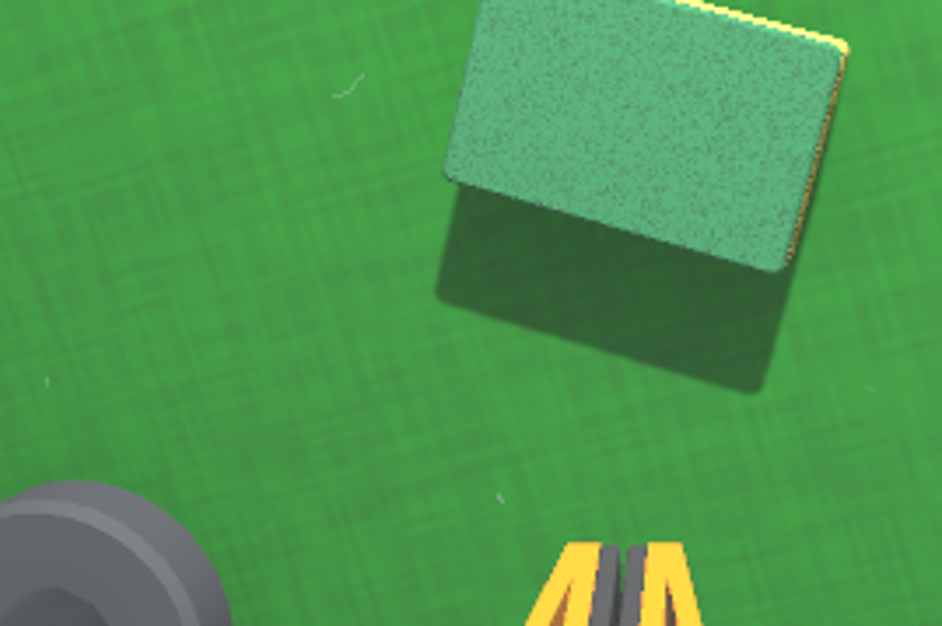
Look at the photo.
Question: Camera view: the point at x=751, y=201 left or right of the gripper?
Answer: Right, no doubt.

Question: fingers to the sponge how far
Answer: I'd put it at 9.9 in.

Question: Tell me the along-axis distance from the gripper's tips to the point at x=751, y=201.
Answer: The point at x=751, y=201: 9.5 in.

